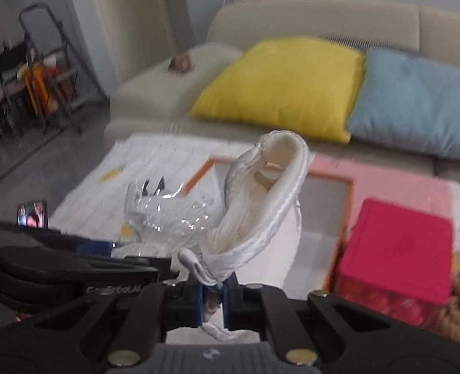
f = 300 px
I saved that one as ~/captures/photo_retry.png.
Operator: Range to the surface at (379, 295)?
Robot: Depth: 26.6 centimetres.
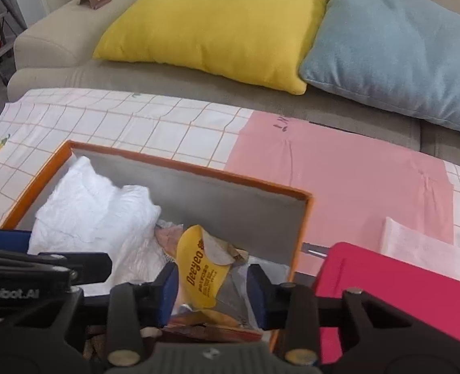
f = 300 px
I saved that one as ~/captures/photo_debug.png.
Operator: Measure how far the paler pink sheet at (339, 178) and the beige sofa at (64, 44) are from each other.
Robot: Roughly 71.4 centimetres in a straight line.
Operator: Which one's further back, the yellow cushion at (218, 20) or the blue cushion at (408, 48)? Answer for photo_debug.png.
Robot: The yellow cushion is further.
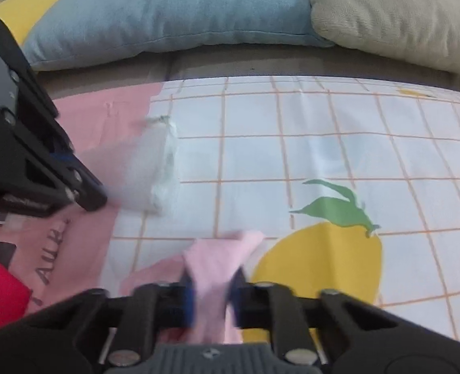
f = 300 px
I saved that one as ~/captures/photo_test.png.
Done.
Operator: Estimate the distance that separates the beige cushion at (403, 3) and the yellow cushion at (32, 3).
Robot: Close to 62.3 centimetres.
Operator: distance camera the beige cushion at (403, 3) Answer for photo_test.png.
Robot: 27.5 centimetres from the camera.
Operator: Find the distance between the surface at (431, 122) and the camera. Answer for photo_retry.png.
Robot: Close to 51.5 centimetres.
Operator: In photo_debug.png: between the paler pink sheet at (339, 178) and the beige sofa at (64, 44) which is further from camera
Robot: The beige sofa is further away.
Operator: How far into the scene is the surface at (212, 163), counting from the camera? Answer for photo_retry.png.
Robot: Somewhere near 46.5 centimetres.
